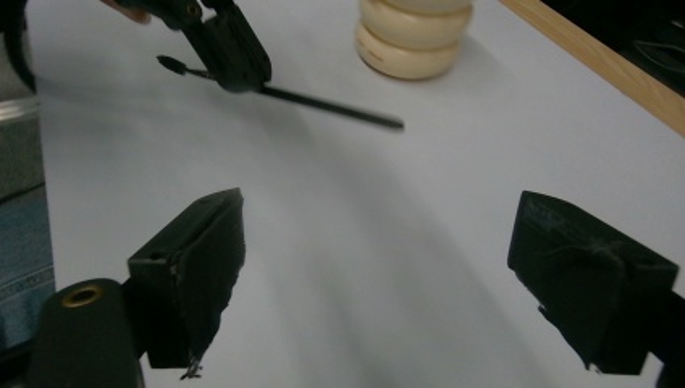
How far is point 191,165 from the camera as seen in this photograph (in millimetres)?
264

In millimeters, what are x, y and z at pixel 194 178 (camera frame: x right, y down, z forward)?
(-108, -11, 258)

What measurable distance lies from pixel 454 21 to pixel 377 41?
0.07m

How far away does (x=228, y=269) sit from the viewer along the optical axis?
0.277 feet

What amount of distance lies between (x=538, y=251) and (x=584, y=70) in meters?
0.38

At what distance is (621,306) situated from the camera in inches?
2.49

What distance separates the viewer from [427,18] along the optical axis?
0.28 metres

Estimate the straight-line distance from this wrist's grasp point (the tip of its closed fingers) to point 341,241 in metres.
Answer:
0.13

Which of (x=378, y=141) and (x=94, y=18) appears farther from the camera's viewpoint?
(x=94, y=18)

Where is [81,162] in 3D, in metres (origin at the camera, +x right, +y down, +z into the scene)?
(-0.193, -0.023, 0.259)

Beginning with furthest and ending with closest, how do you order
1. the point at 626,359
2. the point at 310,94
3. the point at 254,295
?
1. the point at 310,94
2. the point at 254,295
3. the point at 626,359

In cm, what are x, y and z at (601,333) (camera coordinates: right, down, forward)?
(5.0, 2.7, 6.6)

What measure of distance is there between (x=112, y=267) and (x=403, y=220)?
19.2 cm

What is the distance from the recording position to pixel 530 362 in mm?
204

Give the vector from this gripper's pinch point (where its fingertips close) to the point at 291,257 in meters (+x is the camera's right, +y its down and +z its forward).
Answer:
(-0.042, 0.035, 0.117)

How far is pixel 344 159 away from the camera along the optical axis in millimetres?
277

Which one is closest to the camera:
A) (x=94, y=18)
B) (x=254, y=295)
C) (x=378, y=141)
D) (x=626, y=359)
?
(x=626, y=359)

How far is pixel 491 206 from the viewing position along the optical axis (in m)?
0.26

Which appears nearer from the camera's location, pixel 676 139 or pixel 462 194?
pixel 462 194

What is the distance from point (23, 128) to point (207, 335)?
1378mm

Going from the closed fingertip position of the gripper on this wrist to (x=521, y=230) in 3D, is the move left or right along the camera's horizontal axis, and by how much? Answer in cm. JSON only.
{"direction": "right", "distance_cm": 3.7}

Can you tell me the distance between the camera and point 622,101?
1.123 ft

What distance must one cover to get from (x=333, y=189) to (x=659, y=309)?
0.686 ft

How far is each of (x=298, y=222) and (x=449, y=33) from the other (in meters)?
0.20

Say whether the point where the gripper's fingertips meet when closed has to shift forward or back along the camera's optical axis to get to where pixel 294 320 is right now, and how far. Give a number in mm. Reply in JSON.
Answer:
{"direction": "forward", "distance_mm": 96}

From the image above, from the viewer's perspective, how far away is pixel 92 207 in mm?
239

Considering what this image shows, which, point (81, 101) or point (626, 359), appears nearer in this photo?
point (626, 359)
